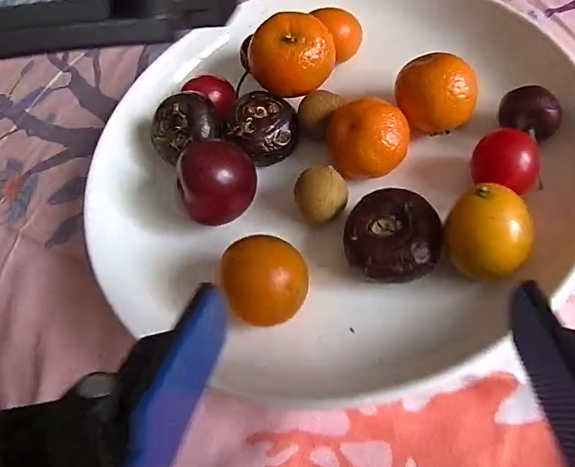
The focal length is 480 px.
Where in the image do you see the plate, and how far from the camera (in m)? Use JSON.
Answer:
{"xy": [417, 357], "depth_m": 0.162}

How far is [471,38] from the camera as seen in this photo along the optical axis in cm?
23.8

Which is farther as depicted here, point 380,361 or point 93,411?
point 380,361

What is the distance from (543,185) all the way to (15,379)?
0.942 ft

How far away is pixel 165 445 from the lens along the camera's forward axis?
8.3 cm

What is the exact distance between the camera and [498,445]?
0.153 m

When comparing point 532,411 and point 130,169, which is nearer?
point 532,411

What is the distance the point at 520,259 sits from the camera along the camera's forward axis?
160 mm

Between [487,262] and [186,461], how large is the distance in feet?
0.485

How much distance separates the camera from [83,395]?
8.0 centimetres

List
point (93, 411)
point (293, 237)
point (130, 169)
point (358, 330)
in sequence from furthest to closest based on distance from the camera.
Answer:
point (130, 169)
point (293, 237)
point (358, 330)
point (93, 411)

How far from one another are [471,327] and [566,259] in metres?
0.043

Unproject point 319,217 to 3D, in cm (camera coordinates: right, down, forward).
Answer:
(1.4, -0.7, 20.6)

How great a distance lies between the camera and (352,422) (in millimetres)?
175

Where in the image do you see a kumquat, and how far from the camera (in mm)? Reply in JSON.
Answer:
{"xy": [264, 280], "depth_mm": 176}

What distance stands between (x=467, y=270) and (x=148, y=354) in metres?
0.126

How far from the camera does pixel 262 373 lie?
0.177 m

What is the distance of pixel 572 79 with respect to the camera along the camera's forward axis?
0.189 m

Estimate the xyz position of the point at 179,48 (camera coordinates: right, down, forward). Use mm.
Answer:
(-70, -111, 273)
